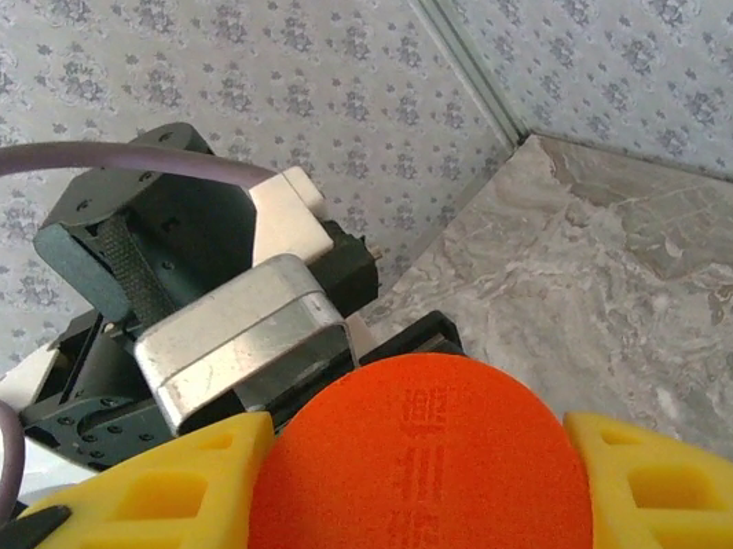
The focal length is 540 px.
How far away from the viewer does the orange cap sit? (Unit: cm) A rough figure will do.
8 centimetres

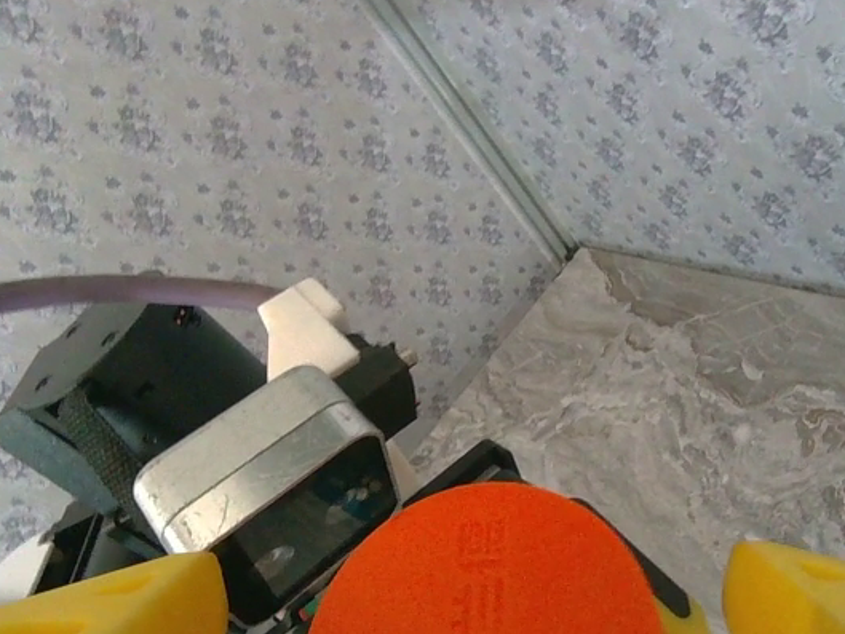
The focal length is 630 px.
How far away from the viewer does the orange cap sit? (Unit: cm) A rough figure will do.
8 centimetres

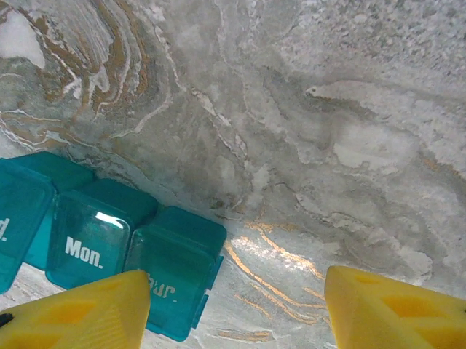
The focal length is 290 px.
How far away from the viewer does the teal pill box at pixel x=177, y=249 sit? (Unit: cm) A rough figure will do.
9 centimetres

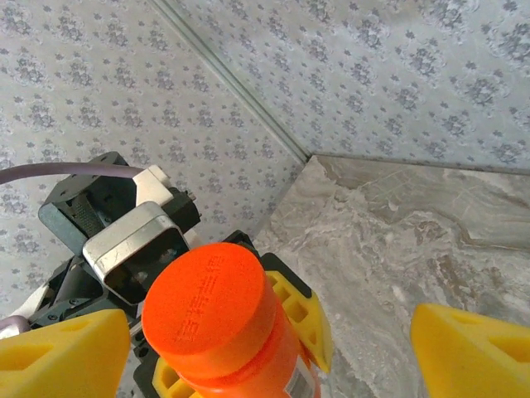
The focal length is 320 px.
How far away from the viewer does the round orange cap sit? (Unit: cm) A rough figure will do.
11 centimetres

